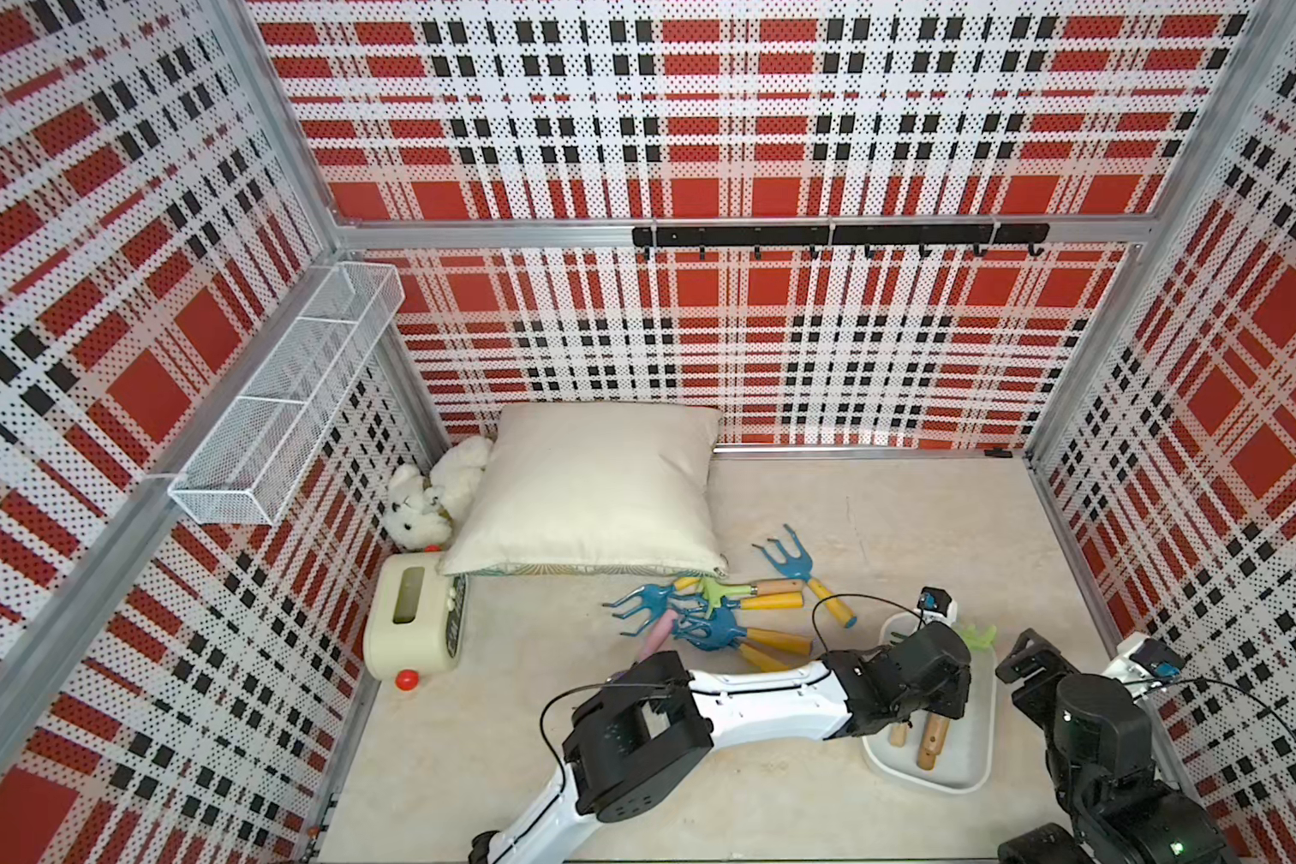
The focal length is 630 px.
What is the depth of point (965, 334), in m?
1.089
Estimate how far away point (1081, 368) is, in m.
1.092
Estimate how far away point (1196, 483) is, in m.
0.872
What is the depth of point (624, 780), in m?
0.505
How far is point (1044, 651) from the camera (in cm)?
64.8
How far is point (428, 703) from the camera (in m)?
0.925
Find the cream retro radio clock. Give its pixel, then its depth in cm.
(415, 615), 89.9 cm
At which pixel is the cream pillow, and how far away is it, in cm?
(593, 488), 102.0 cm
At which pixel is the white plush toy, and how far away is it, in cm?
(421, 504), 105.3 cm
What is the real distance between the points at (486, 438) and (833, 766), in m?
0.786
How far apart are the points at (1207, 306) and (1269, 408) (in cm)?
18.2
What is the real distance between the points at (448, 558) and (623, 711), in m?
0.535
